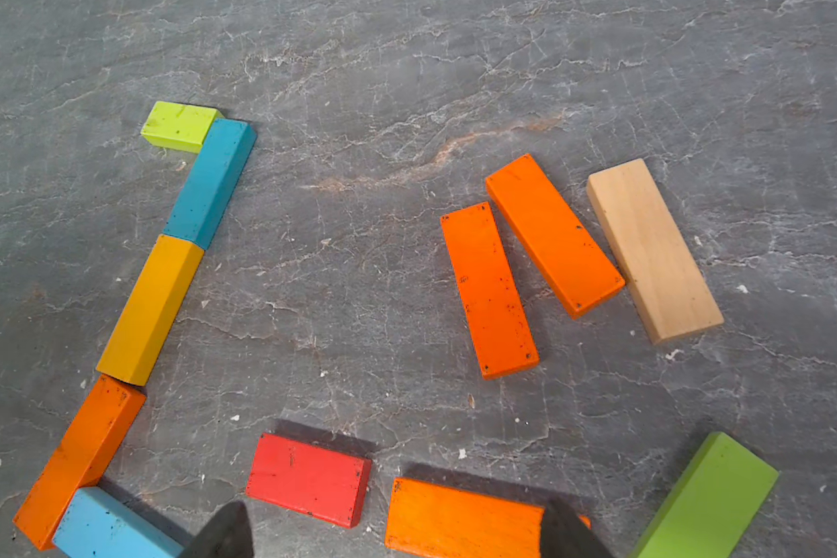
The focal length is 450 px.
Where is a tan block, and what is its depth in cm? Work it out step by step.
Position in the image: (650, 250)
Edges: (614, 167), (689, 333)
Apparent size = sqrt((689 - 614)^2 + (333 - 167)^2) = 182 px
True size ≈ 9.0 cm
Distance = focal length * true size / apparent size = 450 * 9.0 / 182 = 22.3 cm
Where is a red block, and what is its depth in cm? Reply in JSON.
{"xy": [306, 479], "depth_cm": 23.1}
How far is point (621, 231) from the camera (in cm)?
23.6
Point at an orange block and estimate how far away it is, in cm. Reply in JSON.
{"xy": [464, 533], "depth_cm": 20.7}
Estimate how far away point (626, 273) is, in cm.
23.3
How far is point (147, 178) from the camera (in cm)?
35.4
